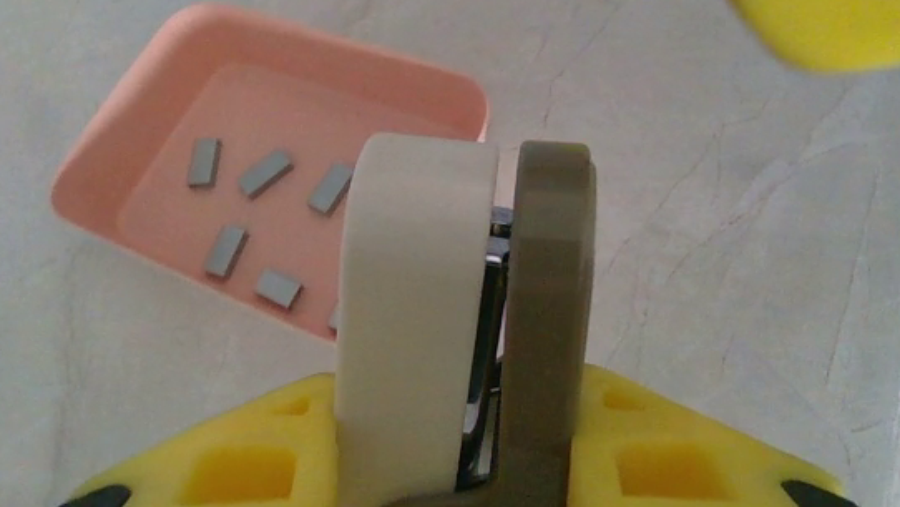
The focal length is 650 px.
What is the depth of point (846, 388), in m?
0.255
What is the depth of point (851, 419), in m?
0.249
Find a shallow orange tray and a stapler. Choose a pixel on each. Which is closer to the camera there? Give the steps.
Shallow orange tray: at (251, 80), depth: about 36.3 cm
Stapler: at (454, 443), depth: about 7.1 cm
Compare the depths: 7.1 < 36.3
Answer: stapler
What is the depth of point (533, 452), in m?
0.069
